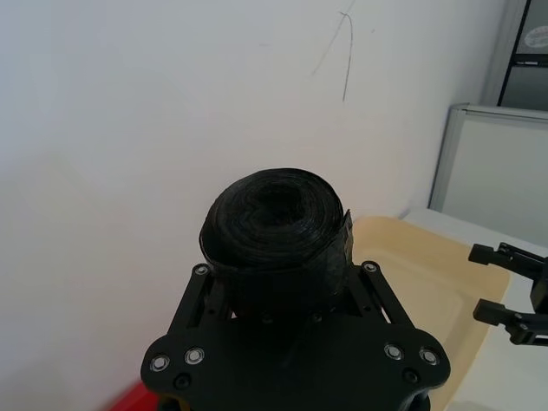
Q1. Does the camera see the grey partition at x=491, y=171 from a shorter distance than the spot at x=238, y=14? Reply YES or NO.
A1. NO

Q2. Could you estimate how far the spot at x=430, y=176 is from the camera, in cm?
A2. Estimated at 89.1cm.

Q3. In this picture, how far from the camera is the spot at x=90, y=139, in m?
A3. The camera is 0.254m from the spot at x=90, y=139.

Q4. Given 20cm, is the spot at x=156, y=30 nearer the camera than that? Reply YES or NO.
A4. NO

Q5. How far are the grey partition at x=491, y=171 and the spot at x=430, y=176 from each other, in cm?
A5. Somewhere around 13.6cm.

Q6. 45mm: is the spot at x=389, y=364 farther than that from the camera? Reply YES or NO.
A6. YES

